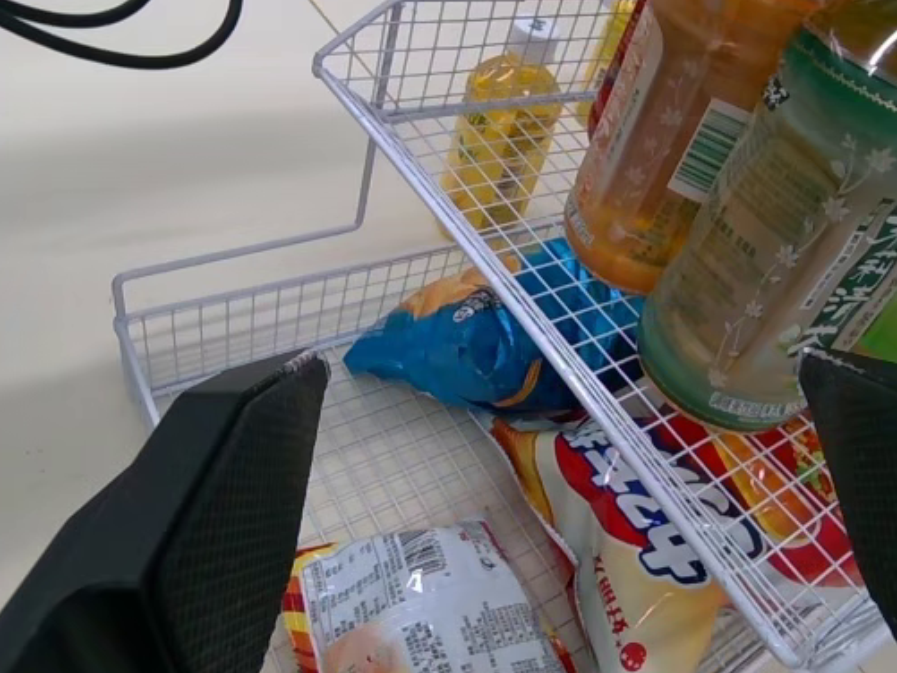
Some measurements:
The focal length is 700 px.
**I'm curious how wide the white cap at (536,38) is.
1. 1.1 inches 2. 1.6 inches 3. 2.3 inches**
1.

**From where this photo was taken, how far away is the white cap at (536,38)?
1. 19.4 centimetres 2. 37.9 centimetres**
2.

